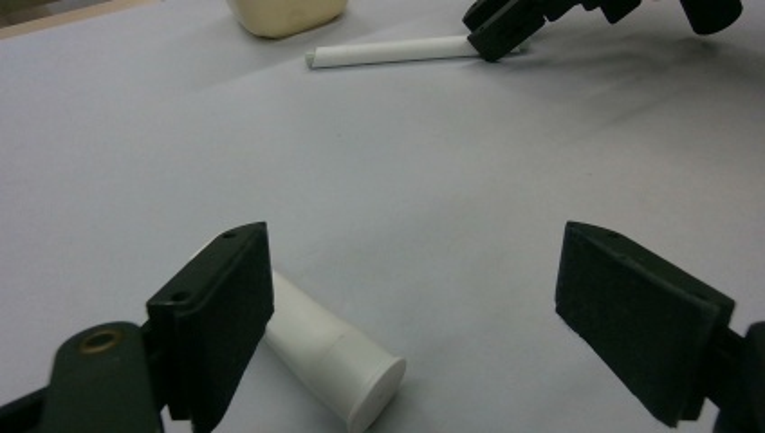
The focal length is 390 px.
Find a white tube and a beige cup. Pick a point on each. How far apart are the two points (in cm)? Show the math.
White tube: at (347, 368), depth ≈ 11.8 cm
Beige cup: at (275, 18), depth ≈ 27.5 cm
Difference in the image plane ≈ 19.7 cm
Depth difference = 27.5 - 11.8 = 15.7 cm
Distance = sqrt(difference in the image plane^2 + depth difference^2) = sqrt(19.7^2 + 15.7^2) = 25.2 cm
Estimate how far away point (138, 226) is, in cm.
18.9
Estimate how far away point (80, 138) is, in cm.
23.7
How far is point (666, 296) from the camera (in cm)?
6.6
